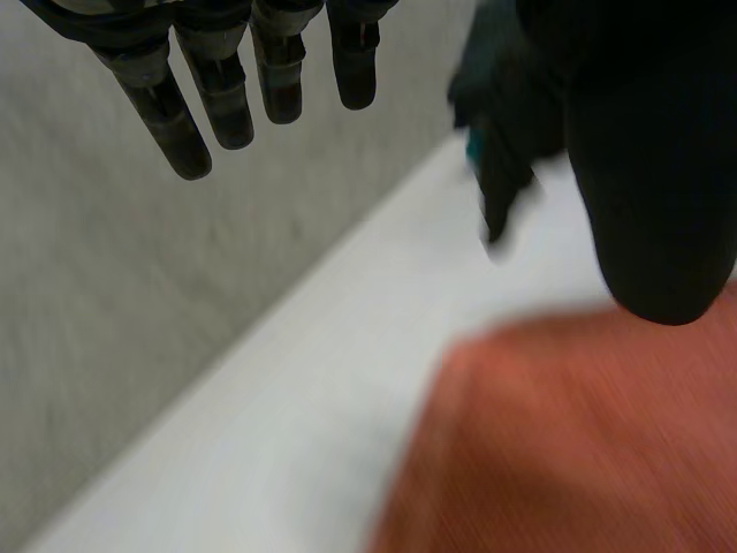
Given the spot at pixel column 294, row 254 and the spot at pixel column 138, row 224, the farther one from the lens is the spot at pixel column 294, row 254.
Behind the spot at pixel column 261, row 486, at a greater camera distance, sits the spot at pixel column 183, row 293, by 25 cm.
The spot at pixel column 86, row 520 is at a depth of 54 cm.
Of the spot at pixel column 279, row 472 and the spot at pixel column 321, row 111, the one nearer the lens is the spot at pixel column 279, row 472.
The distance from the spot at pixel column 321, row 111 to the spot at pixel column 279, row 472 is 61 cm.
